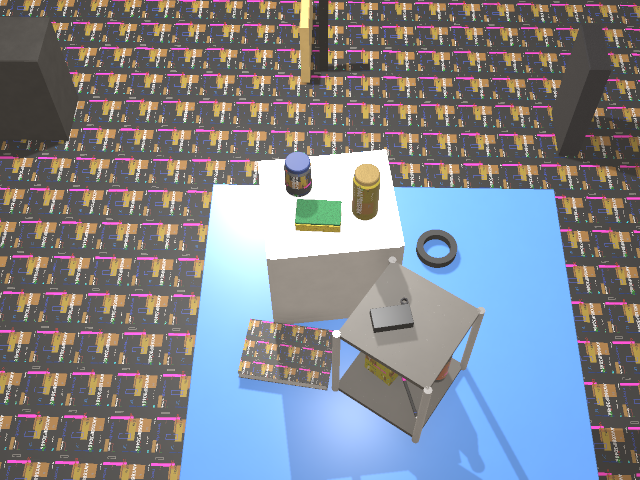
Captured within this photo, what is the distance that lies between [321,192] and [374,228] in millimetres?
165

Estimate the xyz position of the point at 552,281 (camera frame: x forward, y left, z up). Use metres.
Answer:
(2.323, -0.636, -0.114)

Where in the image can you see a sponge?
(318, 215)

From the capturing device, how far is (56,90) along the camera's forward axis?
10.989 feet

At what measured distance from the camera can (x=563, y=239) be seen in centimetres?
323.4

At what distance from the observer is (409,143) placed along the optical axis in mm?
3494

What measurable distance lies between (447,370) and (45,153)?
82.59 inches

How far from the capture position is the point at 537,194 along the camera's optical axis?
8.146 ft

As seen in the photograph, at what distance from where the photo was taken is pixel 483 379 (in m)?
2.168

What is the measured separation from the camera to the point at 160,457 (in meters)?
2.783

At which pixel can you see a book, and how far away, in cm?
(287, 354), 218.0 cm

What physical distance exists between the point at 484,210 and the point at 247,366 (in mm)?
828

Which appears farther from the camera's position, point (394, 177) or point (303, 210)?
point (394, 177)

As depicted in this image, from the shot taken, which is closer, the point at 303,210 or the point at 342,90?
the point at 303,210

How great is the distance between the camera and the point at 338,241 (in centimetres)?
200.3

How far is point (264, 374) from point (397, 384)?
33.7cm

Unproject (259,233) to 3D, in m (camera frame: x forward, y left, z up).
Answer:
(2.415, 0.172, 0.018)

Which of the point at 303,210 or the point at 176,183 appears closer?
the point at 303,210

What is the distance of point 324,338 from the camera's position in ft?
7.231
